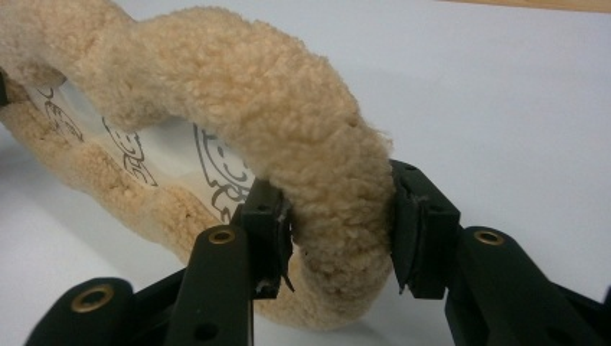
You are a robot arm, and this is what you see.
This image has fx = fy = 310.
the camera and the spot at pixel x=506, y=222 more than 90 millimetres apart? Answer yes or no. Yes.
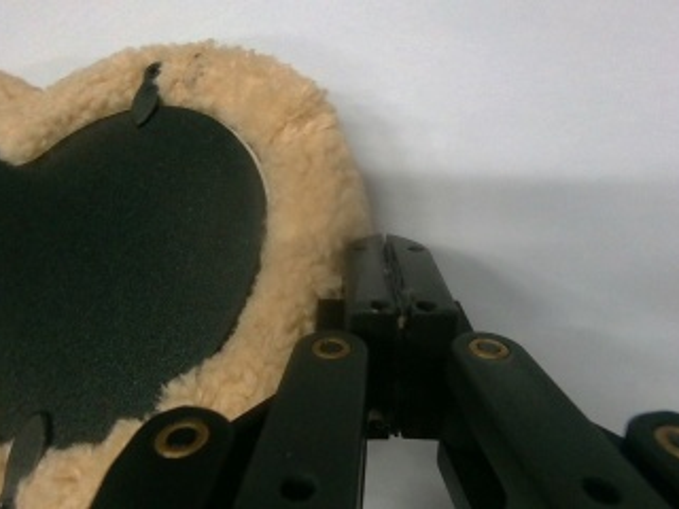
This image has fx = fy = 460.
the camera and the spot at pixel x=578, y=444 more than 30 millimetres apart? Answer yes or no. Yes.
